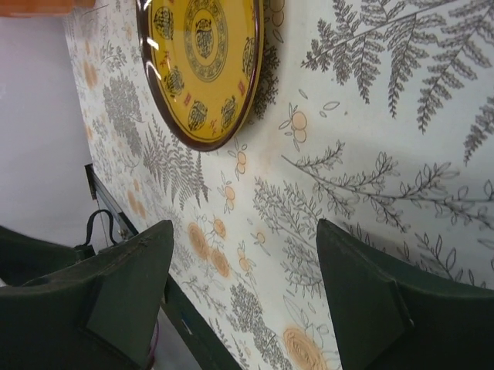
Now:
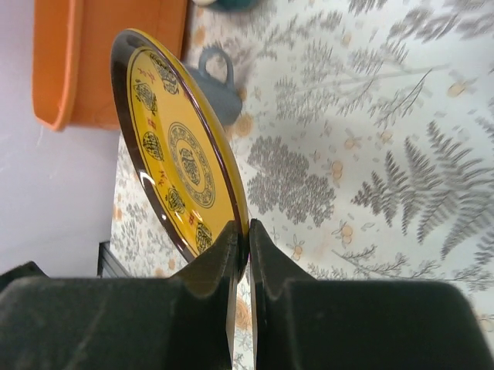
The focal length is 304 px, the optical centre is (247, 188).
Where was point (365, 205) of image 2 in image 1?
[325, 66]
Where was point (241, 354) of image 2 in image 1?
[207, 286]
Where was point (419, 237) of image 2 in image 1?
[421, 116]
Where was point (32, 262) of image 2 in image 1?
out of view
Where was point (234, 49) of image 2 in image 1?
out of view
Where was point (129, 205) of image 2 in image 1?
[93, 120]
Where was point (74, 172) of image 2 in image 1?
[26, 88]
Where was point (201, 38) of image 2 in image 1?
out of view
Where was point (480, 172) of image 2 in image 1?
out of view
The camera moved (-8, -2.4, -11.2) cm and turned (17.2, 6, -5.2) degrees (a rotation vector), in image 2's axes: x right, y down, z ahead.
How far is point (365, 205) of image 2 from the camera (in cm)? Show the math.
In image 1: (325, 66)
Lens distortion: small
With the camera's turn undone = (325, 66) rotated by (-17.2, -6, 5.2) degrees = (294, 170)
Shift in x = 294 - 365 = -71 px
Pixels from centre = 294 - 247 = 47 px
Depth = (focal length * move right - pixels from centre * move ahead) / shift = (304 * (-8) - 47 * (-11.2)) / (-71) = (-2432 - (-526.4)) / (-71) = -1905.6 / (-71) = 26.8 cm
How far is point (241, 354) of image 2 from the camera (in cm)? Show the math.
In image 1: (207, 286)
Lens distortion: small
With the camera's turn undone = (207, 286) rotated by (-17.2, -6, 5.2) degrees = (149, 399)
Shift in x = 149 - 241 = -92 px
Pixels from centre = 149 - 247 = -98 px
Depth = (focal length * move right - pixels from centre * move ahead) / shift = (304 * (-8) - (-98) * (-11.2)) / (-92) = (-2432 - 1097.6) / (-92) = -3529.6 / (-92) = 38.4 cm
